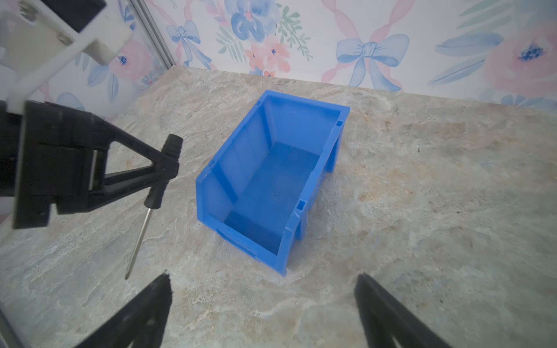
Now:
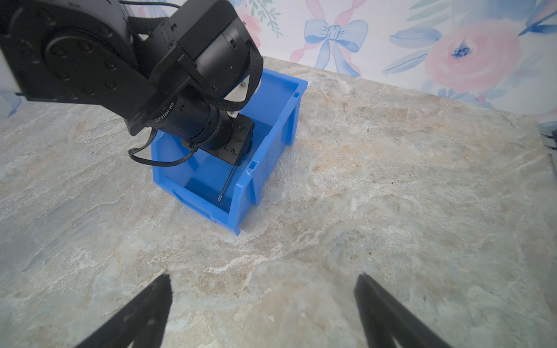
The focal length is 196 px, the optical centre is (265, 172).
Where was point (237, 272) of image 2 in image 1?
[285, 317]
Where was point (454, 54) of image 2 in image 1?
[522, 57]
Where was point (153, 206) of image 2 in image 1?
[196, 241]
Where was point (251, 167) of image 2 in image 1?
[300, 208]
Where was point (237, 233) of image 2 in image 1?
[282, 273]
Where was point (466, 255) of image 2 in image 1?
out of view
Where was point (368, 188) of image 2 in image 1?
[428, 218]
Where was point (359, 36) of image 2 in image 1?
[399, 50]
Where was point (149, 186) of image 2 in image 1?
[191, 220]
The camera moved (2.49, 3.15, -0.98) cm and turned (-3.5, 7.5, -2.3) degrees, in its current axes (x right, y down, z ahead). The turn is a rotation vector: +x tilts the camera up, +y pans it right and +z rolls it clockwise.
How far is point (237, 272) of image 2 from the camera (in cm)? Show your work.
Match in image 1: (285, 317)
Lens distortion: small, but non-square pixels can throw off triangulation
Depth by eye: about 28.7 cm
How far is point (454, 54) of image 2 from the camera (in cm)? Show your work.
Match in image 1: (522, 57)
Lens distortion: small, but non-square pixels can throw off triangulation
Depth by eye: about 39.1 cm
